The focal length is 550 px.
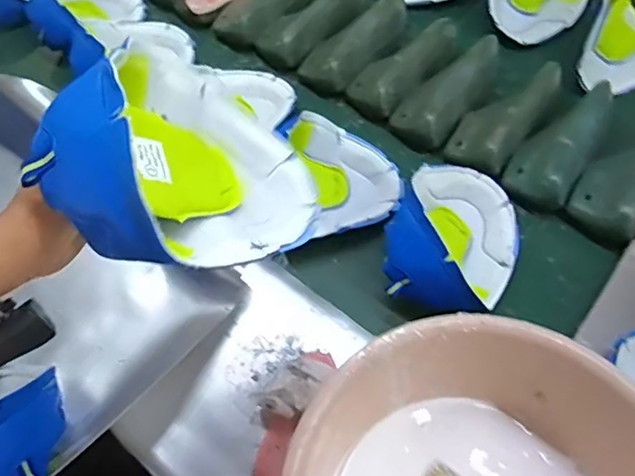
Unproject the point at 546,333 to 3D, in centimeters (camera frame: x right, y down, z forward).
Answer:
(19.2, 8.0, 45.6)

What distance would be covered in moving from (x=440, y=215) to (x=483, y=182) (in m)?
0.092

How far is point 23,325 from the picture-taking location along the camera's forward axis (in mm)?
383

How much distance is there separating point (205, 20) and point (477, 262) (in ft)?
2.152

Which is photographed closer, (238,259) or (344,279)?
(238,259)

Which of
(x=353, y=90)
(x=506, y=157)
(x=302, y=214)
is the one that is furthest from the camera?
(x=353, y=90)

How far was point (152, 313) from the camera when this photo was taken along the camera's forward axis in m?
0.622

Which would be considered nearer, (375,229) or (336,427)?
(336,427)

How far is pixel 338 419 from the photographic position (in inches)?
18.48

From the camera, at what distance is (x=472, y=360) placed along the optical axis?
49.7 cm

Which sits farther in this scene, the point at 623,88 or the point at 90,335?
the point at 623,88

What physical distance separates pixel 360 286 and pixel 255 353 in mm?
169

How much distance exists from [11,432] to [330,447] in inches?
10.28

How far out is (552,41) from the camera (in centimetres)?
94.6

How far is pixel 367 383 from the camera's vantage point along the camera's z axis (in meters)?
0.472

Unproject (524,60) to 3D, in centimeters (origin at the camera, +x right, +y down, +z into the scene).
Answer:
(35.2, -30.2, 92.9)

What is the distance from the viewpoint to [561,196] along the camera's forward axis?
27.64 inches

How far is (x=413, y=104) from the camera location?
0.825 meters

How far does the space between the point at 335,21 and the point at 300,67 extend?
10.5 centimetres

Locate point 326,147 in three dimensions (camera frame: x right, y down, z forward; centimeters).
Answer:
(1.2, -12.6, 76.5)

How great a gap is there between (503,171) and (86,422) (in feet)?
1.977

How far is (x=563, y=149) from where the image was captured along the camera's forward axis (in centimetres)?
72.4

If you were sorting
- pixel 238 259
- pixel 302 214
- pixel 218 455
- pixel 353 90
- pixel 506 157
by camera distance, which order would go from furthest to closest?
pixel 353 90 > pixel 506 157 > pixel 218 455 > pixel 302 214 > pixel 238 259
